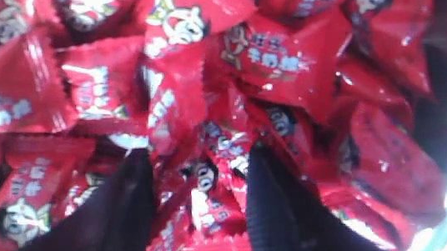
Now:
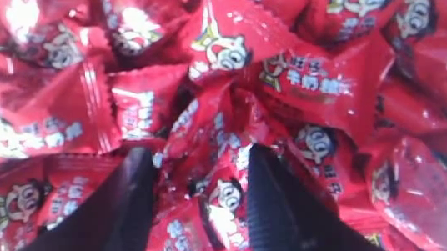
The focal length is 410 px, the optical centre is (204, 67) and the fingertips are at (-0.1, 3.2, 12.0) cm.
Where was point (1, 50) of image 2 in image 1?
out of view
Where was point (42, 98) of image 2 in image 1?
out of view
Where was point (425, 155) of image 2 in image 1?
[384, 122]
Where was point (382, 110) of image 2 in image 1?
[339, 87]
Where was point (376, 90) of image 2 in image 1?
[334, 67]
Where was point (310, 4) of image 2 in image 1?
out of view
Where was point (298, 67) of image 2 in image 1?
[259, 45]
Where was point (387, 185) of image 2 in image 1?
[348, 155]
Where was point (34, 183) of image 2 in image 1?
out of view
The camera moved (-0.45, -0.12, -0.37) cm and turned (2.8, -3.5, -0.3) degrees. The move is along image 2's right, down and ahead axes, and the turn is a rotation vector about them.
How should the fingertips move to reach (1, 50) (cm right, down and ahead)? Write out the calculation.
Match in image 1: out of view, so can't triangulate
Estimated depth ~ 11.2 cm
Right of the camera = (x - centre x) * depth / focal length = (1 - 204) * 11.2 / 410 = -5.5 cm
Down from the camera = (y - centre y) * depth / focal length = (50 - 67) * 11.2 / 410 = -0.5 cm
From the fingertips = (right, down, depth) - fingertips = (-5.5, -0.5, 11.2) - (-0.1, 3.2, 12.0) = (-5.4, -3.7, -0.8) cm
Between the fingers? no
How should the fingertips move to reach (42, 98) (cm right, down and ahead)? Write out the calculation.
Match in image 1: out of view, so can't triangulate
Estimated depth ~ 10.1 cm
Right of the camera = (x - centre x) * depth / focal length = (42 - 204) * 10.1 / 410 = -4.0 cm
Down from the camera = (y - centre y) * depth / focal length = (98 - 67) * 10.1 / 410 = 0.8 cm
From the fingertips = (right, down, depth) - fingertips = (-4.0, 0.8, 10.1) - (-0.1, 3.2, 12.0) = (-3.9, -2.4, -1.9) cm
Between the fingers? no
